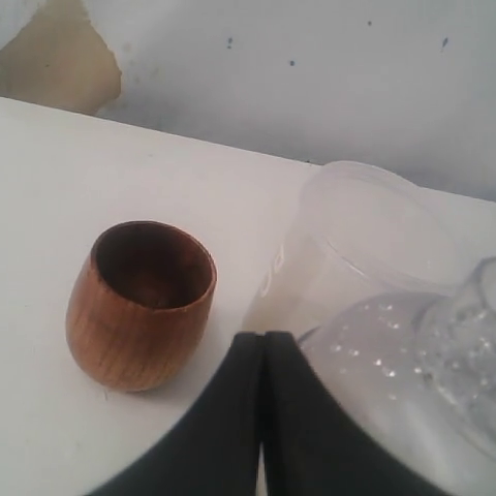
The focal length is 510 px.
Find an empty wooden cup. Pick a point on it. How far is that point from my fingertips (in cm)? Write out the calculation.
Where the fingertips would meet: pixel (262, 361), depth: about 12.0 cm
Empty wooden cup: pixel (142, 306), depth: about 24.3 cm
Forward = object depth - fingertip depth = 24.3 - 12.0 = 12.3 cm
Right of the fingertips: about -5.6 cm
Down from the fingertips: about 0.7 cm
Distance = sqrt(forward^2 + right^2 + down^2) = sqrt(12.3^2 + (-5.6)^2 + 0.7^2) = 13.5 cm
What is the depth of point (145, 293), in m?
0.306
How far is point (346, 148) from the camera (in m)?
0.636
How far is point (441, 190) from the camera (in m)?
0.726
